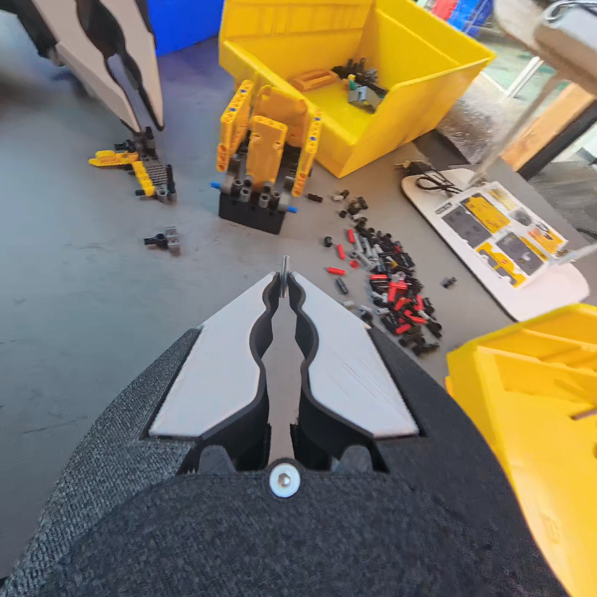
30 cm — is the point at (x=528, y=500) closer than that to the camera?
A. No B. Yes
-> B
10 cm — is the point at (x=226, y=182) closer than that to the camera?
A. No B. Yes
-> A
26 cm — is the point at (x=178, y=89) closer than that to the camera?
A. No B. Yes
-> A
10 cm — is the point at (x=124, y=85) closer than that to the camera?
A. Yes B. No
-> B
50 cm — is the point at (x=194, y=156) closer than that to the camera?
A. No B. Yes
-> B
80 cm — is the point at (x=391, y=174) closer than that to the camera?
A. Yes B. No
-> A
